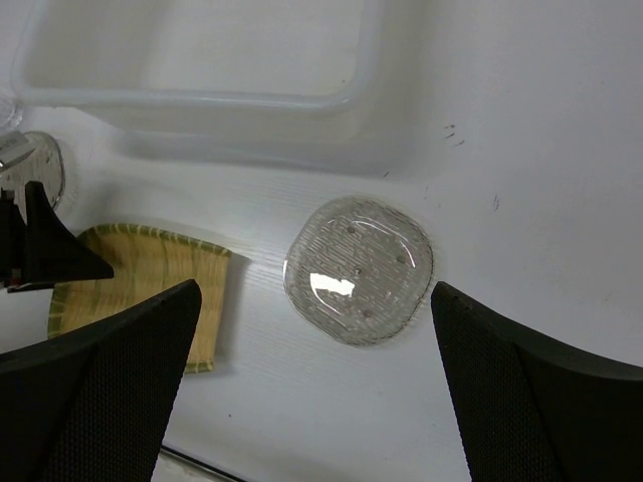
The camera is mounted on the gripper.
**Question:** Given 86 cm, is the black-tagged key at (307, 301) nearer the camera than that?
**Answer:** Not in frame

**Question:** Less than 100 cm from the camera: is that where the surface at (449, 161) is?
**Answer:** Yep

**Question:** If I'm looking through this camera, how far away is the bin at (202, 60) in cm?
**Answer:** 52.0 cm

